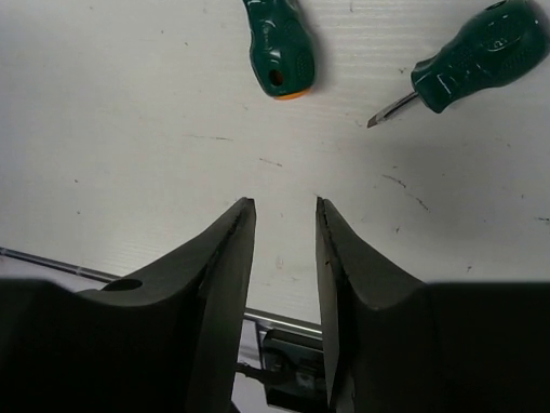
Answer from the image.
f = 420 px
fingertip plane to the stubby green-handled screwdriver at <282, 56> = 88 millimetres
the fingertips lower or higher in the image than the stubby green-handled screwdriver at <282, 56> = lower
